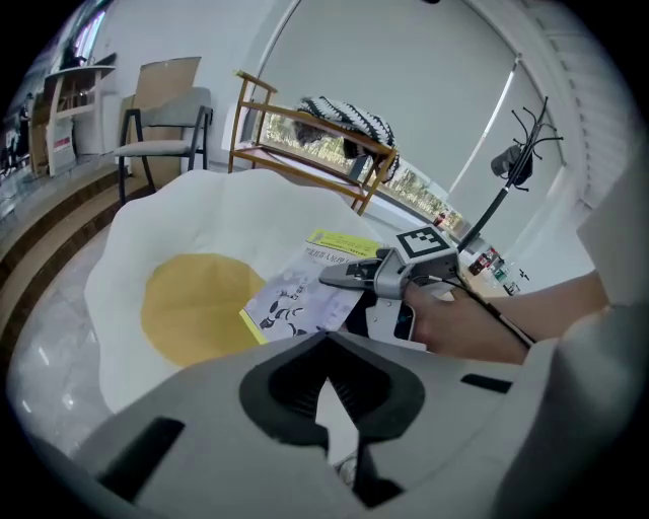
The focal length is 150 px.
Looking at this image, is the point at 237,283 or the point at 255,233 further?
the point at 255,233

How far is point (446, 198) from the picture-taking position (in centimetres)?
112.6

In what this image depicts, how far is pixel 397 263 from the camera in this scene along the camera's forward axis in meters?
0.16

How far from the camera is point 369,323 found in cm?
15.1

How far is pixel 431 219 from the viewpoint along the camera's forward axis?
135.0cm

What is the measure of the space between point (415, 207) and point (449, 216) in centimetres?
42.0

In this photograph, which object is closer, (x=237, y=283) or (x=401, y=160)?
(x=237, y=283)

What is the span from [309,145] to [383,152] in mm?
849

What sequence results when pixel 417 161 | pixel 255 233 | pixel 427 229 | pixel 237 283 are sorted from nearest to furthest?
pixel 427 229 → pixel 237 283 → pixel 255 233 → pixel 417 161

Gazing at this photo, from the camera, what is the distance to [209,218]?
0.41 metres

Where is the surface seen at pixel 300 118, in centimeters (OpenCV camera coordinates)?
(-9.2, -52.9, 44.4)

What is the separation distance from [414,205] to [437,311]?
1.52 m

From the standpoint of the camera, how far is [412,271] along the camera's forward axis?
160 mm

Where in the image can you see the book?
(305, 289)

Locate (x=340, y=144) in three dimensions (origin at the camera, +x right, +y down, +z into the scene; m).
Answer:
(0.118, -0.930, 1.055)

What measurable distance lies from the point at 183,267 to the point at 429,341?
1.819 ft

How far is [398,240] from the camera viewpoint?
18.4 centimetres

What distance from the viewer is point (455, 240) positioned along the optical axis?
4.696ft
